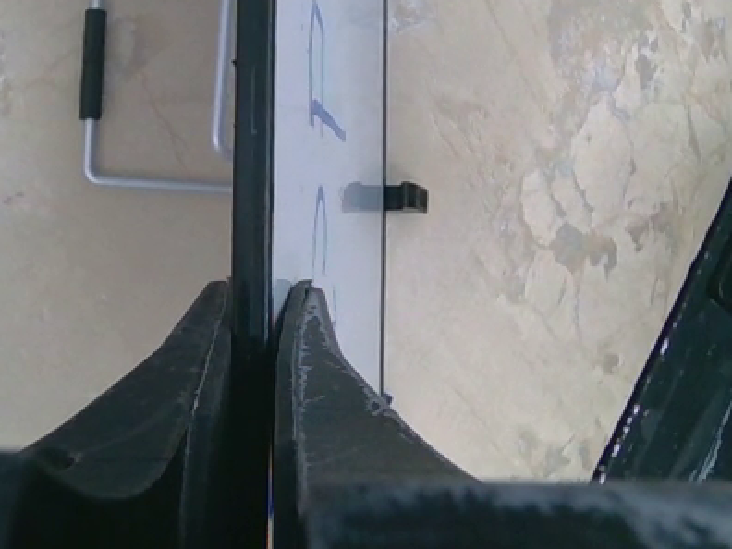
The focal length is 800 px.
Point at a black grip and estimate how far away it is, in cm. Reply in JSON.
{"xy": [93, 54], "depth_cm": 37.8}
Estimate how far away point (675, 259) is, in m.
0.499
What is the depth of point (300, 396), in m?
0.091
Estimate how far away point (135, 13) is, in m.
0.391
